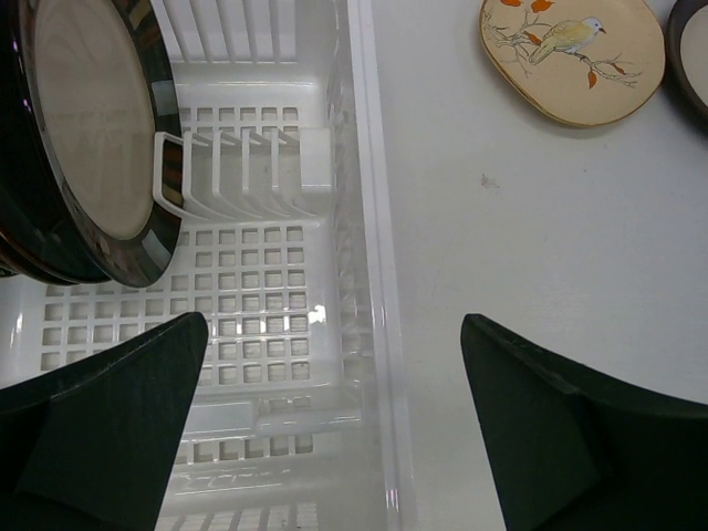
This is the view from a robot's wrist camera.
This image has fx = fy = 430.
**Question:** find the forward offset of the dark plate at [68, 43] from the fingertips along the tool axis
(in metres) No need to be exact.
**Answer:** 0.17

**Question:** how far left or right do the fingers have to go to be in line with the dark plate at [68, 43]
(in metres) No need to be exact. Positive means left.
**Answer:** 0.15

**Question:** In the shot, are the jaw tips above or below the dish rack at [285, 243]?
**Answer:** Below.

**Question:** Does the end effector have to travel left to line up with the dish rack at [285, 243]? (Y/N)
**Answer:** Y.

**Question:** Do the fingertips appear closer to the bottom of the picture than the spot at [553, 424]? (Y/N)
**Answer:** N.

